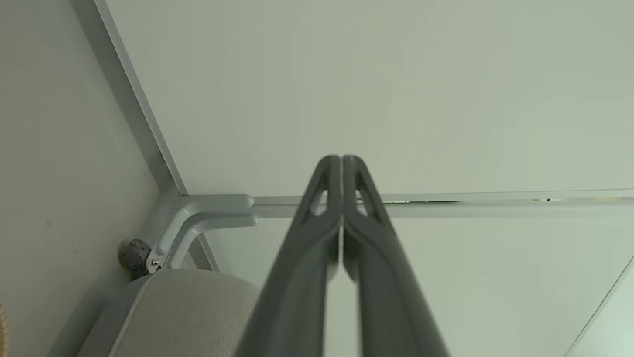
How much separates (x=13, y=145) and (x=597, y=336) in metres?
1.561

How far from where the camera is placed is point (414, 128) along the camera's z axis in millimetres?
729

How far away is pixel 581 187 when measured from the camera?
78.8 centimetres

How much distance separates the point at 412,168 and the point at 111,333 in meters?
0.614

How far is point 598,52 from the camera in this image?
0.585 metres

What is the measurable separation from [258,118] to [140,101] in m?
0.225

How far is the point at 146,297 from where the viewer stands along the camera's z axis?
65.8cm

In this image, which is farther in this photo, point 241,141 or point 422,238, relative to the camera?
point 422,238

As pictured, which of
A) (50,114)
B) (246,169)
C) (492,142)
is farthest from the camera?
(246,169)

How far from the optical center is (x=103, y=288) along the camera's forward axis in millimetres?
727

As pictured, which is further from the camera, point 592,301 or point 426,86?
point 592,301

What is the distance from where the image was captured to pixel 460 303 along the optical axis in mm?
1123

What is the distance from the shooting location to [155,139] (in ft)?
2.795

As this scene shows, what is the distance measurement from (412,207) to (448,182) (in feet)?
0.340

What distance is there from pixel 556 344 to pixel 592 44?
42.01 inches

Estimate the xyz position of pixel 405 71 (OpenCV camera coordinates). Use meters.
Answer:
(0.154, -0.186, 0.648)

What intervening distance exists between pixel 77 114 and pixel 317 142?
428 mm

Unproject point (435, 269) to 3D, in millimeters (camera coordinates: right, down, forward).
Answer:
(314, 239, 1020)

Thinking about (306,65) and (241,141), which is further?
(241,141)

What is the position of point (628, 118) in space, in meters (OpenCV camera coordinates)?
(0.569, -0.109, 0.660)

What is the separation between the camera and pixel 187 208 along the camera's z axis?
2.901 ft

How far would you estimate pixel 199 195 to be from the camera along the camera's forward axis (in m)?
0.899

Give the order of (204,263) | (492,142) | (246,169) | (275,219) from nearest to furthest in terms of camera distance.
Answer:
(492,142) < (246,169) < (275,219) < (204,263)
